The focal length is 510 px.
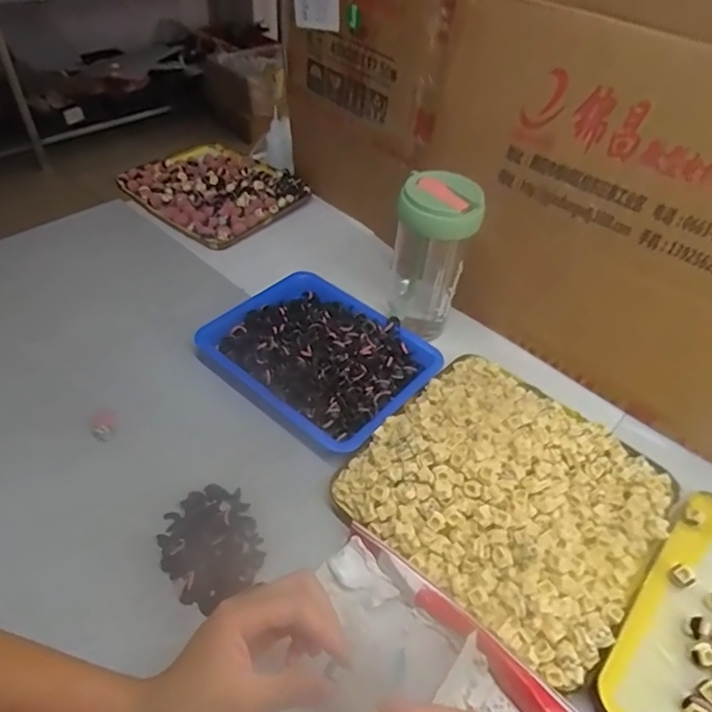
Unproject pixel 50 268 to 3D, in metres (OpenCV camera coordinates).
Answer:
(-0.364, -0.103, 0.610)

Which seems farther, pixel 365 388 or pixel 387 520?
pixel 365 388

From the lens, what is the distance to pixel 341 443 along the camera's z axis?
462mm

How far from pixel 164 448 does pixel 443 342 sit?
13.66 inches

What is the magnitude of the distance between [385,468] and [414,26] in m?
0.43

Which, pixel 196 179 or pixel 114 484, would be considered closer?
pixel 114 484

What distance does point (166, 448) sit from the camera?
49.3cm

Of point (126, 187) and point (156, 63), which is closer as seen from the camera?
point (126, 187)

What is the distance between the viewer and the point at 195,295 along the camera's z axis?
594mm

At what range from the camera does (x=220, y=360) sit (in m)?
0.52

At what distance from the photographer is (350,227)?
72.7 cm

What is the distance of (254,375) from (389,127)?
0.33 m

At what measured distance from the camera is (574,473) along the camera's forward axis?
1.514ft

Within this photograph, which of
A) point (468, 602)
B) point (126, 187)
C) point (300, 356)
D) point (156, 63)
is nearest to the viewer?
point (468, 602)

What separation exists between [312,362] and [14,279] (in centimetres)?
37.0

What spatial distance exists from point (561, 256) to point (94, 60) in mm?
2431

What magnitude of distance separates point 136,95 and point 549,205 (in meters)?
2.20

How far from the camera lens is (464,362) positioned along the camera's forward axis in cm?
54.8

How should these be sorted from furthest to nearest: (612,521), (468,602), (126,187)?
(126,187)
(612,521)
(468,602)

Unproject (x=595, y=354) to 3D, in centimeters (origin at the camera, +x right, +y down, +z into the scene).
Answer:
(25.6, 0.0, 54.9)

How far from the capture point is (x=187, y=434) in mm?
501

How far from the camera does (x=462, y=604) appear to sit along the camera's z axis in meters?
0.37

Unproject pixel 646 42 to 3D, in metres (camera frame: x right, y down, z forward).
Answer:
(0.228, -0.246, 0.413)
